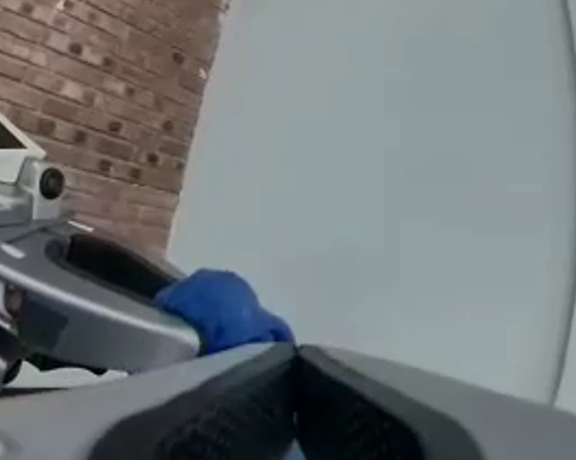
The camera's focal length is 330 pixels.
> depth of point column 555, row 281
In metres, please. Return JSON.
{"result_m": 0.355}
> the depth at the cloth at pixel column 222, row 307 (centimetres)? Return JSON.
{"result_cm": 14.5}
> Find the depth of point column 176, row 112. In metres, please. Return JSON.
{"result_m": 1.009}
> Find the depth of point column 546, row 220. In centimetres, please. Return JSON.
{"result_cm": 37.0}
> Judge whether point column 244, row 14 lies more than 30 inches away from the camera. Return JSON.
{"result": true}
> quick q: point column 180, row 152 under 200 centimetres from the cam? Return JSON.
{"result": true}
